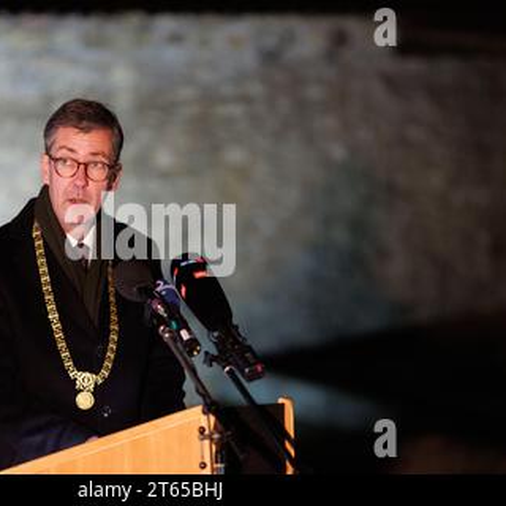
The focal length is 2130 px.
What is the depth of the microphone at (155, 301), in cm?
575.0
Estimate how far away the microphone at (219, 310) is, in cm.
546.1
